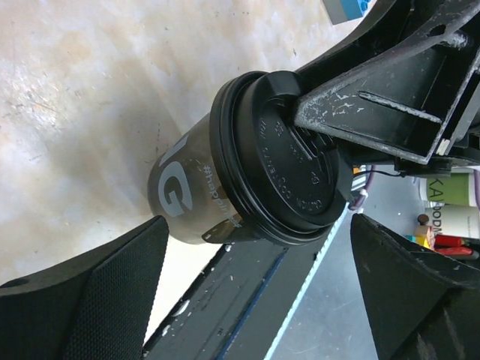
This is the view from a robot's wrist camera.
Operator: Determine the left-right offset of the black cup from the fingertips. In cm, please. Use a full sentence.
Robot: Relative to the jaws, the side-to-side position of the black cup is 0.4 centimetres to the left.
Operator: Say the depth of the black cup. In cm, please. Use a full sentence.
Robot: The camera depth at the black cup is 13.1 centimetres.
